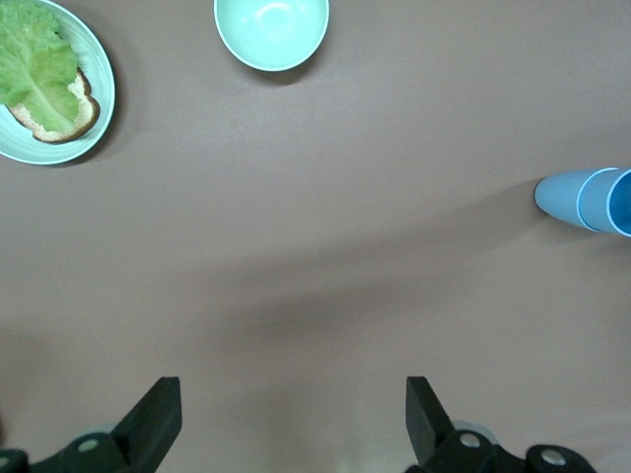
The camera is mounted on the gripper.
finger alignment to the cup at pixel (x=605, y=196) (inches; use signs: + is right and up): +12.7, +3.5
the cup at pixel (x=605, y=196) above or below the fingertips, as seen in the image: above
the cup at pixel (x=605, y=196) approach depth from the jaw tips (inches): 10.1
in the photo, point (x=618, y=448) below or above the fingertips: below
